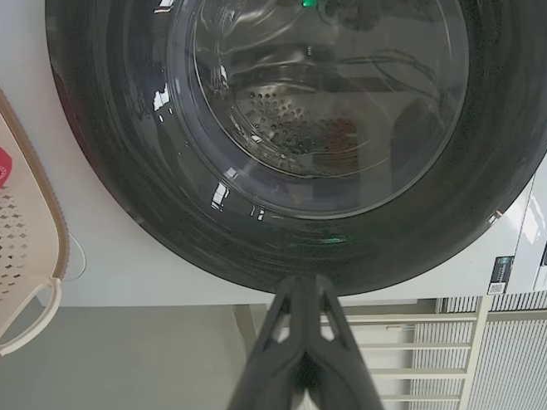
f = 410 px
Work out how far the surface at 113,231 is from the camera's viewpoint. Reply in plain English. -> 20.7 inches.
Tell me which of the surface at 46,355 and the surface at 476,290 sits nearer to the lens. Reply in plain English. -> The surface at 476,290 is nearer the lens.
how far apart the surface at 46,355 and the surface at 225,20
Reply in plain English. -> Around 22.5 inches, point to point.
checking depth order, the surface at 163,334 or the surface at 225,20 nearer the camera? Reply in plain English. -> The surface at 225,20 is in front.
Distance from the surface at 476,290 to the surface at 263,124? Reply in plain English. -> Straight line: 13.7 inches.
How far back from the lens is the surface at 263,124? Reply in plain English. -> I'd estimate 18.2 inches.
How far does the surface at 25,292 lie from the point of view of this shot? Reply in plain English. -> Approximately 18.3 inches.
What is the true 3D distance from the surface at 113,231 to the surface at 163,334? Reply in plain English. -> Roughly 23.1 inches in a straight line.
